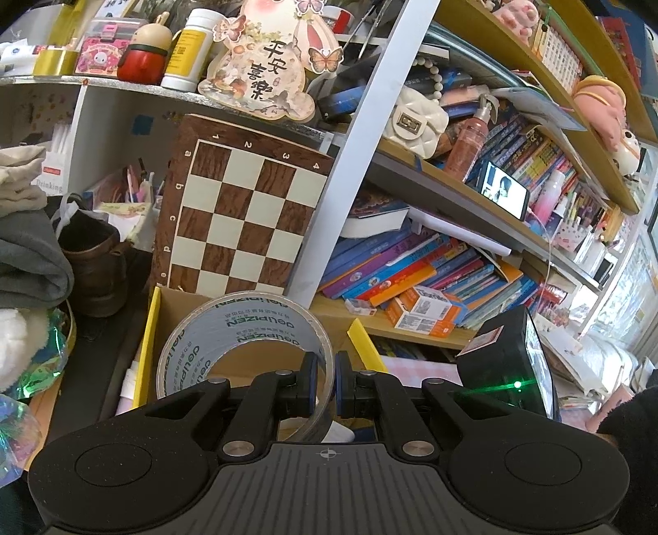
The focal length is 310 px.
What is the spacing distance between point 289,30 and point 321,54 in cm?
5.1

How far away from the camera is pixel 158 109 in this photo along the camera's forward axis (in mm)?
500

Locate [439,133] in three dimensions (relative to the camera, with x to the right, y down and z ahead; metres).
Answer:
(0.159, -0.218, 0.384)

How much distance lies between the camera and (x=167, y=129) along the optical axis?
1.715 feet

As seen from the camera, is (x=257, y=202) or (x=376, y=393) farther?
(x=257, y=202)

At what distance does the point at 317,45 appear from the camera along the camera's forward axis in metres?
0.271

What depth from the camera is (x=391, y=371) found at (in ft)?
1.702

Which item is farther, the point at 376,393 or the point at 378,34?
the point at 378,34

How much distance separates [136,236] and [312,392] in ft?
1.440

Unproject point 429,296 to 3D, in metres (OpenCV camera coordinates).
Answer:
(0.186, 0.023, 0.554)

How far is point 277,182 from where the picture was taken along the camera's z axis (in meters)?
0.268

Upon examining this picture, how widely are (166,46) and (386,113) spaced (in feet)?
1.053

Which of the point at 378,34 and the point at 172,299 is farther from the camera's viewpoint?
the point at 378,34

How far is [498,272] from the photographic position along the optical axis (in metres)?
0.646

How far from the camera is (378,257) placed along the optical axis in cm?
55.3

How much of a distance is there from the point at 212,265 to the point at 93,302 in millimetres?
152

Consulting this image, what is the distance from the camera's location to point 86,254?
23.6 centimetres

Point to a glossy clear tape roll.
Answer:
(243, 350)
